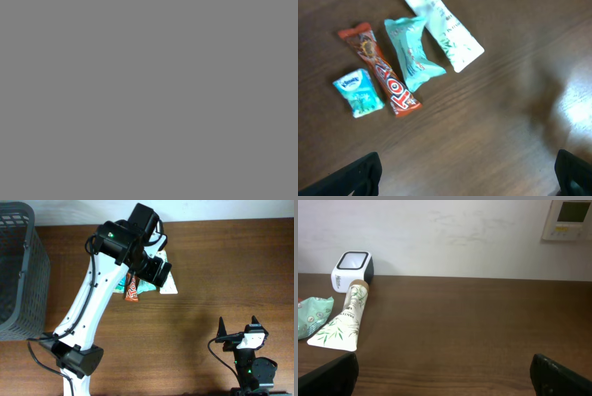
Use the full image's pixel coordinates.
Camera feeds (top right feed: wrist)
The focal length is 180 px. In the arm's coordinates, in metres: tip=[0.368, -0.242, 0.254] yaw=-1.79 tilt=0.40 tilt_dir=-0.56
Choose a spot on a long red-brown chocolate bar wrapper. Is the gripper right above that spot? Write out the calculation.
Long red-brown chocolate bar wrapper: at (381, 71)
Where the gripper would land: (450, 104)
Offset right in the image ≈ -0.120 m
Offset up in the image ≈ 0.063 m
Image right, in the arm's axes = (cos(yaw), sin(yaw)) = (cos(-1.79), sin(-1.79)) = (-0.217, -0.976)
Image up, in the arm's axes = (-sin(yaw), cos(yaw)) = (0.976, -0.217)
Move = offset right × image right + offset up × image up = -0.120 × (-0.217, -0.976) + 0.063 × (0.976, -0.217) = (0.088, 0.103) m
New position = tip + move = (0.368, -0.242) + (0.088, 0.103) = (0.456, -0.139) m
Length of the move = √(0.088² + 0.103²) = 0.135 m
Lined up (within 0.02 m)? 0.135 ≥ 0.02, so no
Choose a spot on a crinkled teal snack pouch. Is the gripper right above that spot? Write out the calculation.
Crinkled teal snack pouch: at (412, 52)
Where the gripper would land: (450, 104)
Offset right in the image ≈ -0.061 m
Offset up in the image ≈ 0.092 m
Image right, in the arm's axes = (cos(yaw), sin(yaw)) = (cos(-1.79), sin(-1.79)) = (-0.217, -0.976)
Image up, in the arm's axes = (-sin(yaw), cos(yaw)) = (0.976, -0.217)
Move = offset right × image right + offset up × image up = -0.061 × (-0.217, -0.976) + 0.092 × (0.976, -0.217) = (0.103, 0.040) m
New position = tip + move = (0.368, -0.242) + (0.103, 0.040) = (0.471, -0.202) m
Length of the move = √(0.103² + 0.040²) = 0.110 m
Lined up (within 0.02 m)? 0.110 ≥ 0.02, so no
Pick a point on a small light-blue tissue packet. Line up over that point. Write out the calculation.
Small light-blue tissue packet: at (359, 93)
Where the gripper would land: (450, 104)
Offset right in the image ≈ -0.156 m
Offset up in the image ≈ 0.025 m
Image right, in the arm's axes = (cos(yaw), sin(yaw)) = (cos(-1.79), sin(-1.79)) = (-0.217, -0.976)
Image up, in the arm's axes = (-sin(yaw), cos(yaw)) = (0.976, -0.217)
Move = offset right × image right + offset up × image up = -0.156 × (-0.217, -0.976) + 0.025 × (0.976, -0.217) = (0.058, 0.147) m
New position = tip + move = (0.368, -0.242) + (0.058, 0.147) = (0.426, -0.095) m
Length of the move = √(0.058² + 0.147²) = 0.158 m
Lined up before the move (within 0.02 m)? 0.158 ≥ 0.02, so no
